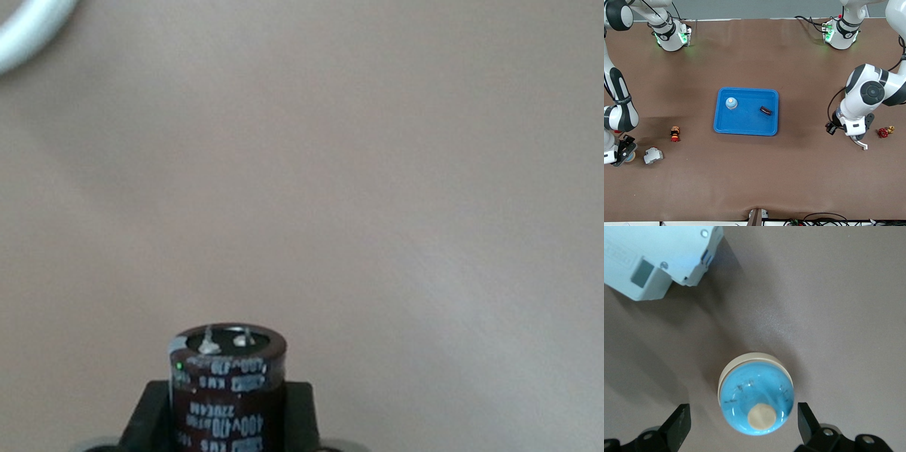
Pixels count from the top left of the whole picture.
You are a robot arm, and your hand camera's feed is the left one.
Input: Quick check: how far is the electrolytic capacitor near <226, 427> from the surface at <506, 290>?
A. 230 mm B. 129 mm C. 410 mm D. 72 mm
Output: A
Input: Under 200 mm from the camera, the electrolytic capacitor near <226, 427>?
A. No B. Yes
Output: B
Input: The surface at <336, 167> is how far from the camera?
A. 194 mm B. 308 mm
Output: B
